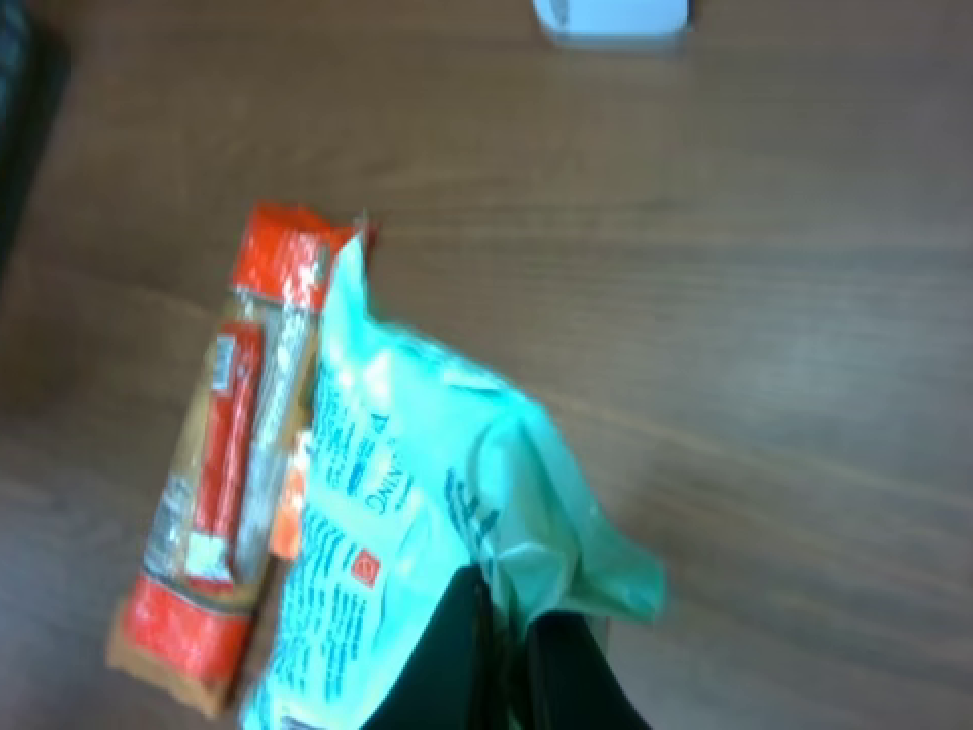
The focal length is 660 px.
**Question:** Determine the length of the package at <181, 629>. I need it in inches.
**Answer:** 11.7 in

